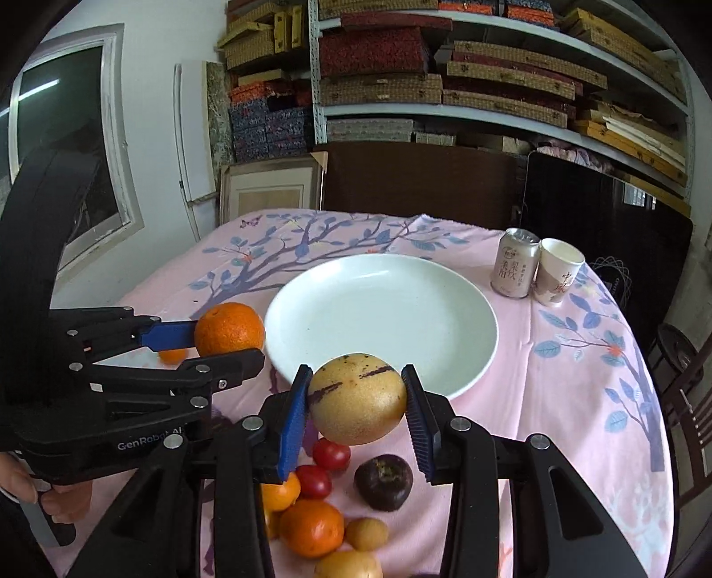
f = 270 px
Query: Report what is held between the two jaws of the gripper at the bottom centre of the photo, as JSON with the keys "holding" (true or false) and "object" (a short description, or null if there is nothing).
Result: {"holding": true, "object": "round yellow fruit with dark purple streaks"}
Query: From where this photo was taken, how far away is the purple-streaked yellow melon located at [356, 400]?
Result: 96 mm.
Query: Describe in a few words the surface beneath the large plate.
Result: Table with a pink, tree-patterned tablecloth
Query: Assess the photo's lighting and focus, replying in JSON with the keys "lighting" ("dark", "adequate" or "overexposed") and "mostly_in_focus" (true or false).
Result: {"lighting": "adequate", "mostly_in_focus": true}
